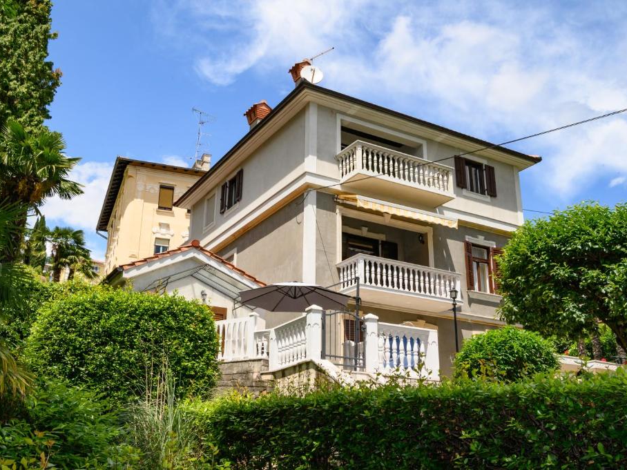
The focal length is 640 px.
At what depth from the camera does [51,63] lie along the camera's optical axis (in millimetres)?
22096

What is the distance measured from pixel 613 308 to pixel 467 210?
25.4 feet

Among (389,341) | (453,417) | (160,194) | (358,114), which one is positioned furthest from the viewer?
(160,194)

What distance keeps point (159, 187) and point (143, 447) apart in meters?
31.2

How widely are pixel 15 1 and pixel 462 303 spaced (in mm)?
17070

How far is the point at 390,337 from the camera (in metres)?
14.2

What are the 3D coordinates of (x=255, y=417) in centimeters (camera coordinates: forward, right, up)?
(861, -77, -245)

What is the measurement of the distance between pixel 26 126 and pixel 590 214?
17112mm

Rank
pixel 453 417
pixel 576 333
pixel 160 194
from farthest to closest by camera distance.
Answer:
1. pixel 160 194
2. pixel 576 333
3. pixel 453 417

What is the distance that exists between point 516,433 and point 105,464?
416 cm

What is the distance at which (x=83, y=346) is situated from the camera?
12063 millimetres

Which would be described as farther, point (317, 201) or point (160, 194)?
point (160, 194)

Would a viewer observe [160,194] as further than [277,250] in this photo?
Yes

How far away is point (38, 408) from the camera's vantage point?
279 inches

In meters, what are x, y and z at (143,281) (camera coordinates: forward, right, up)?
(18.82, -4.96, -1.35)

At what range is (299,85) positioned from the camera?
2044 centimetres

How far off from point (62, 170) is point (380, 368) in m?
8.47

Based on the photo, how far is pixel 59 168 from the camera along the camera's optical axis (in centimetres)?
1472

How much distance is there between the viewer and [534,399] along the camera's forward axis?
556 centimetres

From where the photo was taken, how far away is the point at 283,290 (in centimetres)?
1578

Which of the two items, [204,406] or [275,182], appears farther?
[275,182]

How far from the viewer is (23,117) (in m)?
20.5

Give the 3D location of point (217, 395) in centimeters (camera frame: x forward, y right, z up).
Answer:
(1312, -195, -327)
